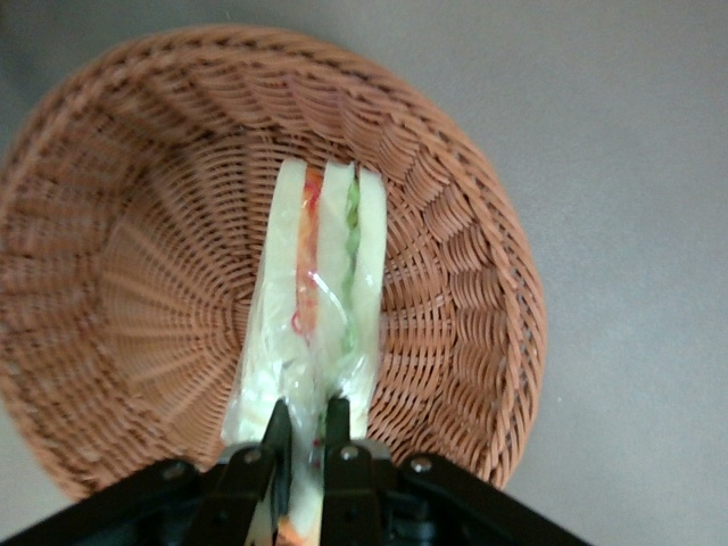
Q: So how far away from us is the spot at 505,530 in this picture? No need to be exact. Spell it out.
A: Nine centimetres.
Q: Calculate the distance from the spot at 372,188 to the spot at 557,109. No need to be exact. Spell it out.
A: Eleven centimetres.
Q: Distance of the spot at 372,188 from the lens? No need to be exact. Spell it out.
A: Twenty centimetres.
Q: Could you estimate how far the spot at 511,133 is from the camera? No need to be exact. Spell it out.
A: Twenty-three centimetres.
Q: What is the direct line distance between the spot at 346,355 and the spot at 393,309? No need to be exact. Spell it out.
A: Eight centimetres.
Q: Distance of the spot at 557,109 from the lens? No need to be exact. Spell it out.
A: Twenty-two centimetres.
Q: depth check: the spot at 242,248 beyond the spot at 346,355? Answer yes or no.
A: Yes.
